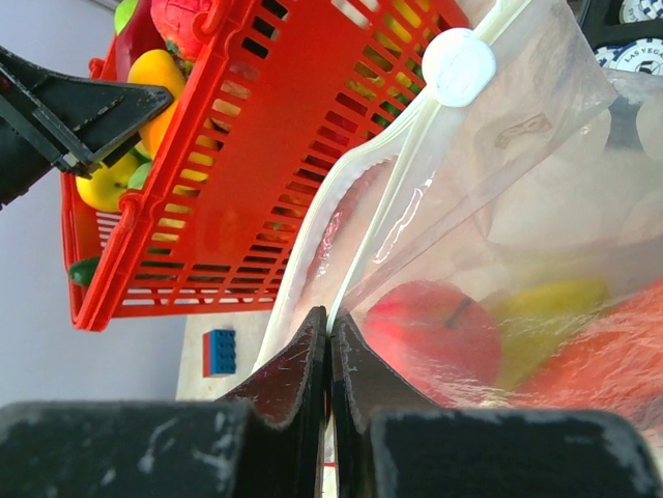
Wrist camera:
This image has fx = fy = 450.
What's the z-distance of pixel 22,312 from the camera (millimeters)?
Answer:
Estimated at 678mm.
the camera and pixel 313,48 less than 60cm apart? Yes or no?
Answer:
yes
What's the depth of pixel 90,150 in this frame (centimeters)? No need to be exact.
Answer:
34cm.
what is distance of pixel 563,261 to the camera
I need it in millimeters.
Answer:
Estimated at 210mm.
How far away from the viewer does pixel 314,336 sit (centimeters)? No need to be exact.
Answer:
Around 11cm.
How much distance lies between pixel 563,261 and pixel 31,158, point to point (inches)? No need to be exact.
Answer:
They're about 15in apart.
